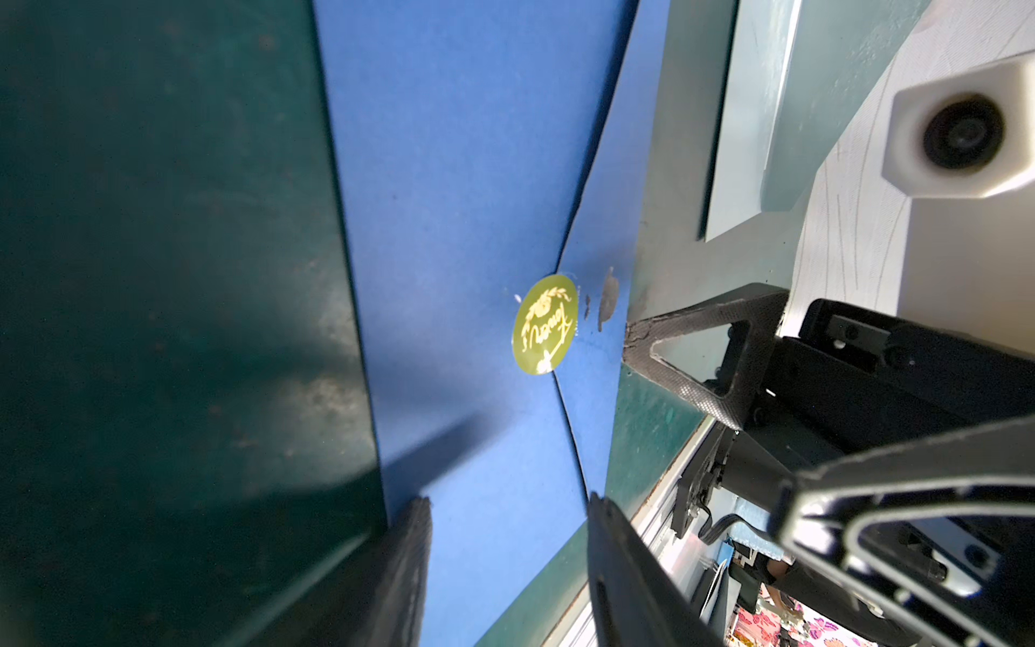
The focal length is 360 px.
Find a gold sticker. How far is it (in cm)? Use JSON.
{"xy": [547, 313], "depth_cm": 11.3}
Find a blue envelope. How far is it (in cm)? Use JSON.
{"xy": [490, 102], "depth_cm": 7.8}
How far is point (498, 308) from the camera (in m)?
0.096
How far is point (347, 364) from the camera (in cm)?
7.1
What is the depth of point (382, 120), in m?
0.064
